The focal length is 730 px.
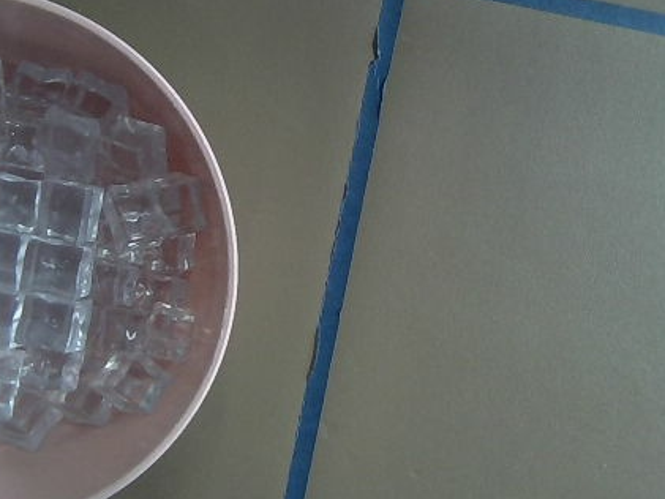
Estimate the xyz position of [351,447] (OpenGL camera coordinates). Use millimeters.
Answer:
(9, -100, -371)

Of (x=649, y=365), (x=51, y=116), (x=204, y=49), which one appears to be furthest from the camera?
(x=649, y=365)

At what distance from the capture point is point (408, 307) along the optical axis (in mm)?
367

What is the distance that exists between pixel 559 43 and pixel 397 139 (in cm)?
9.3

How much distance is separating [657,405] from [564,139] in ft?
0.470

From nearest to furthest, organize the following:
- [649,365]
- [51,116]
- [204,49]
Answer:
[51,116], [204,49], [649,365]

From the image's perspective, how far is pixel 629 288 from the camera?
0.373m

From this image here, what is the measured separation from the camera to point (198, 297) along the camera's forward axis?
315 millimetres

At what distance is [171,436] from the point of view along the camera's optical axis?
0.276 metres

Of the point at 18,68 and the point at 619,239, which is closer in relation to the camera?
the point at 18,68

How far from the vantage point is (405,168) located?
362 mm

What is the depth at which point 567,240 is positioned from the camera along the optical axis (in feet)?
1.211

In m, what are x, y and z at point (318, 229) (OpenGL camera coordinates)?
(-0.007, 0.010, -0.361)

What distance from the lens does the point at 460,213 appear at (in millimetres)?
365

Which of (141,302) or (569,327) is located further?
(569,327)

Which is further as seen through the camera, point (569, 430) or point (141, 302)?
point (569, 430)

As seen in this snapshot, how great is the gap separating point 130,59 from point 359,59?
0.130 metres

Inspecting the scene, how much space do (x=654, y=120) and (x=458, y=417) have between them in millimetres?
177

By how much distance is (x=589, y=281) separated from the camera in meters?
0.371

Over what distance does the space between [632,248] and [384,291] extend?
4.96 inches

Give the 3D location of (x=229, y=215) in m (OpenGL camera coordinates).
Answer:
(-0.038, 0.013, -0.267)

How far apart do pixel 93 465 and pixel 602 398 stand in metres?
0.248

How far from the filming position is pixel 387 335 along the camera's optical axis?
14.47 inches
